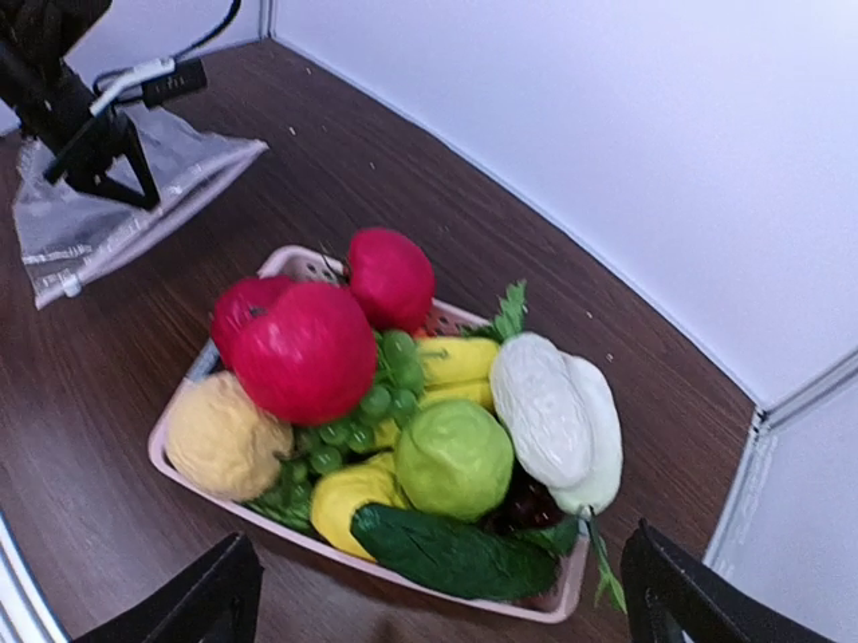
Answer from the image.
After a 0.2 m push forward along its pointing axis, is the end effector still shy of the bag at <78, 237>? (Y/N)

Y.

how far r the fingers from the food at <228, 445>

Approx. 158 mm.

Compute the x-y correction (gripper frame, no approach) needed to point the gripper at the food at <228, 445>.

107 mm to the left and 56 mm down.

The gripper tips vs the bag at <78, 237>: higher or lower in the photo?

Lower.

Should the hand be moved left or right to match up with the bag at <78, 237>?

Left.

